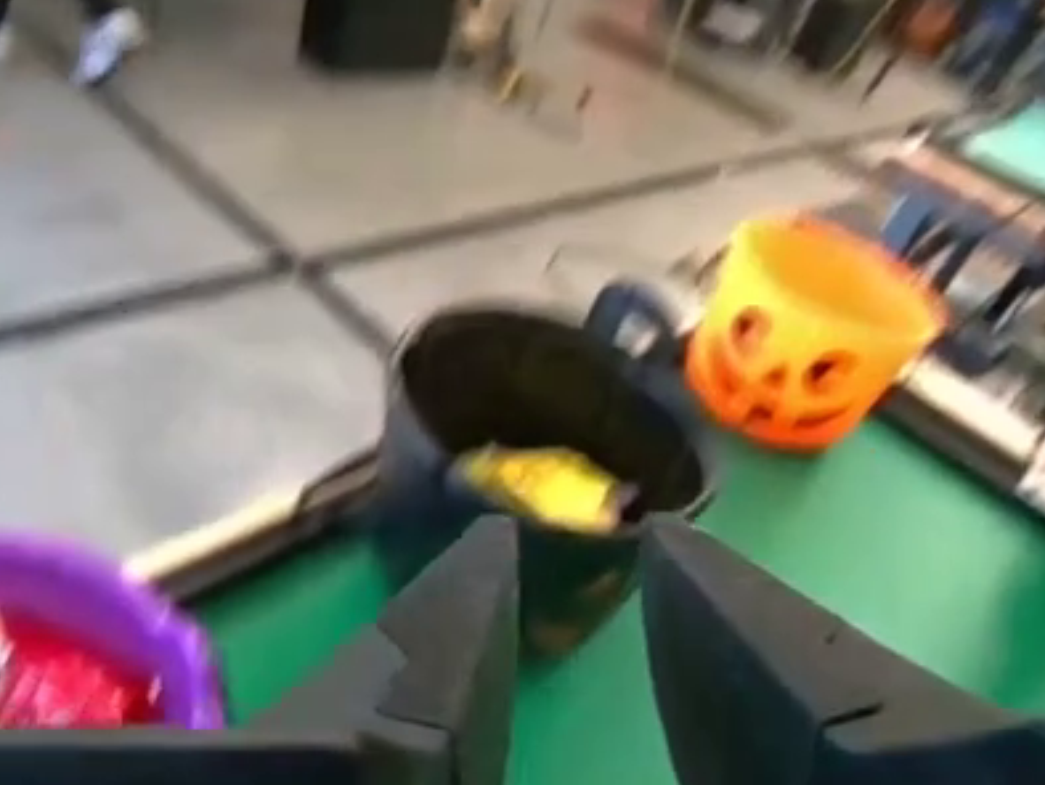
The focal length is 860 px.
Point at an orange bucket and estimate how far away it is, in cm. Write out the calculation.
Location: (807, 391)
Edges: (714, 290), (892, 379)
Apparent size = sqrt((892 - 714)^2 + (379 - 290)^2) = 199 px
Physical size: about 14.9 cm
Depth = focal length * physical size / apparent size = 860 * 14.9 / 199 = 64.4 cm
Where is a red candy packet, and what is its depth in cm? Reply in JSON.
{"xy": [30, 680], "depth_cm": 28.7}
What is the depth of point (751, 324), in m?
0.652
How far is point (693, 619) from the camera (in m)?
0.083
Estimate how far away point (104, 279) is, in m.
2.028
